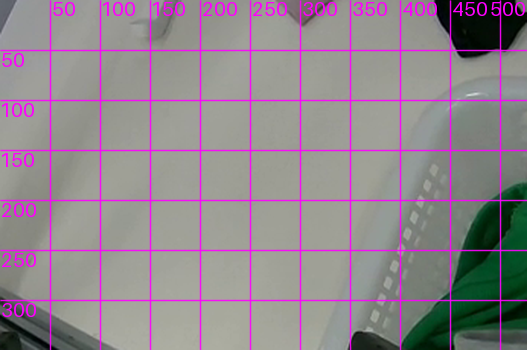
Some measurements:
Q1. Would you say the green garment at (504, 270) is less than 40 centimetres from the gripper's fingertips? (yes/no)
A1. yes

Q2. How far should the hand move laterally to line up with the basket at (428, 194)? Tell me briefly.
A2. 14.2 centimetres to the right to line up with the basket at (428, 194).

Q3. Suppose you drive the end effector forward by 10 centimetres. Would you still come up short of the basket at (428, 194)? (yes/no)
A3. yes

